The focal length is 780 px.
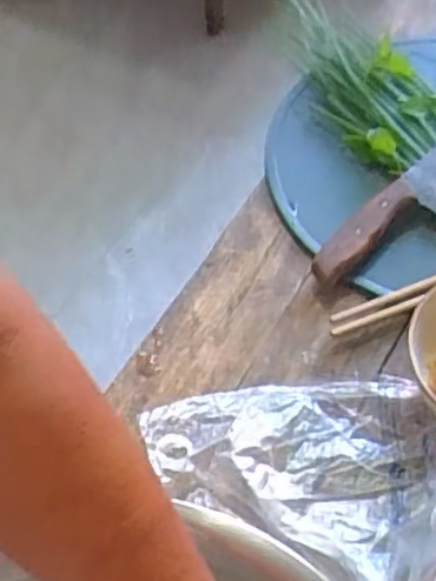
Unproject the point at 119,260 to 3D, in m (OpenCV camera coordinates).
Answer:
(-0.178, -0.053, 1.447)

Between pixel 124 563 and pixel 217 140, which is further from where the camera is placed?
pixel 217 140

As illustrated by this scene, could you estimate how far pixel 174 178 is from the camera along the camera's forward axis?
163.3cm

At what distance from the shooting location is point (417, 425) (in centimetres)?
58.3

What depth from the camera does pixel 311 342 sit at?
63.2cm

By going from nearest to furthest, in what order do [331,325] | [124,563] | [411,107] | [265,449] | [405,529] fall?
[124,563], [405,529], [265,449], [331,325], [411,107]

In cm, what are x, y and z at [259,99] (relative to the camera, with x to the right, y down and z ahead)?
(8.1, -35.8, 150.0)

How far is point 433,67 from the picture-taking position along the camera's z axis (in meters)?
0.809

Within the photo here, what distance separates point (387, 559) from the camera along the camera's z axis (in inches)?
19.99

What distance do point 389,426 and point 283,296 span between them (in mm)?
149

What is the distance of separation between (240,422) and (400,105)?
34.9 centimetres

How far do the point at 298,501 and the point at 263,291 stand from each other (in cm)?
19.8

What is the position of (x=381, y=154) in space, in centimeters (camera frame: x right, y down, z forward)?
(14.9, -12.3, 71.1)

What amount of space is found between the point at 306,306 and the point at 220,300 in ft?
0.244

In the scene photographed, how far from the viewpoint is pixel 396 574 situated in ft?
1.586

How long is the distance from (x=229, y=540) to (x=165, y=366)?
8.99 inches

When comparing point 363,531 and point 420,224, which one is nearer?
point 363,531

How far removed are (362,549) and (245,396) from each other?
150mm

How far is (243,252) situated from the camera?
0.701 meters

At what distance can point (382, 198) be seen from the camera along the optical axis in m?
0.674

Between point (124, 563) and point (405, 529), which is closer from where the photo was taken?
point (124, 563)

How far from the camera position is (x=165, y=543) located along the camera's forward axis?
1.074ft

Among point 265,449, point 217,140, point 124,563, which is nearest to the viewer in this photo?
point 124,563
